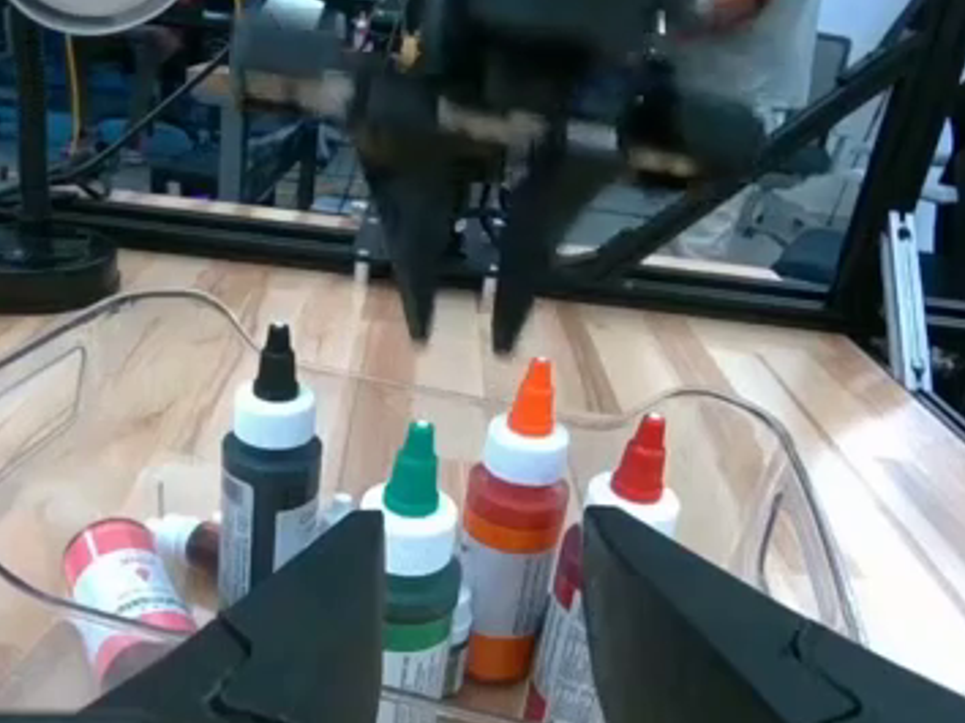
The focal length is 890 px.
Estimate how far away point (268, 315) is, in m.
0.648
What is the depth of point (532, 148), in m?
0.306
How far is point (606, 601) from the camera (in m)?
0.094
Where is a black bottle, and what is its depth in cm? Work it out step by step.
Position in the image: (271, 478)
Opposite edges: (221, 465), (319, 468)
Apparent size = √((319 - 221)² + (468 - 465)²) = 98 px
Physical size ≈ 3.3 cm
Distance from the camera = focal length · physical size / apparent size = 890 · 3.3 / 98 = 30.0 cm
